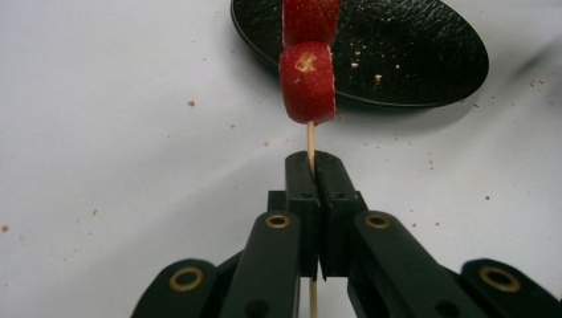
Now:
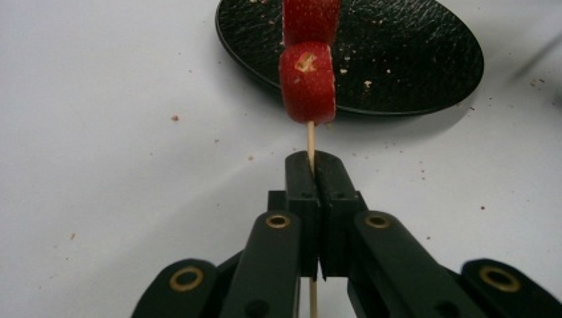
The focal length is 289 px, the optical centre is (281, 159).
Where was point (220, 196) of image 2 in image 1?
[238, 179]
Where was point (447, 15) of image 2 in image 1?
[453, 15]
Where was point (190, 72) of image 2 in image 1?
[204, 59]
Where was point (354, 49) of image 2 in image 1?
[364, 45]
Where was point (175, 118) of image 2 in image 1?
[191, 103]
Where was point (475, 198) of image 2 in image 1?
[480, 188]
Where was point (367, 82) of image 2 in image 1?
[378, 76]
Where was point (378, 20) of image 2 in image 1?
[386, 18]
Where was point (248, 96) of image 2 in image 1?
[262, 85]
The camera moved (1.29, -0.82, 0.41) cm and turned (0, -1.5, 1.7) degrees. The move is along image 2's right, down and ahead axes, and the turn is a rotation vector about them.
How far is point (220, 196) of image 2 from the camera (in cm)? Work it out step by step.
Same point in image 1: (238, 179)
Lens distortion: small
Without the rotation = (238, 179) rotated by (0, 1.5, -1.7) degrees = (246, 180)
Shift in x = 246 - 220 = 26 px
Pixels from centre = 246 - 281 = -35 px
Depth = (focal length · move right - pixels from centre · move ahead) / shift = (289 · 1.29 - (-35) · 0.41) / 26 = (372.81 - (-14.35)) / 26 = 387.16 / 26 = 14.9 cm
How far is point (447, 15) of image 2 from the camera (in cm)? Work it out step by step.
Same point in image 1: (453, 15)
Lens distortion: small
Without the rotation = (453, 15) rotated by (0, 1.5, -1.7) degrees = (459, 7)
Shift in x = 459 - 447 = 12 px
Pixels from centre = 459 - 281 = 178 px
Depth = (focal length · move right - pixels from centre · move ahead) / shift = (289 · 1.29 - 178 · 0.41) / 12 = (372.81 - 72.98) / 12 = 299.83 / 12 = 25.0 cm
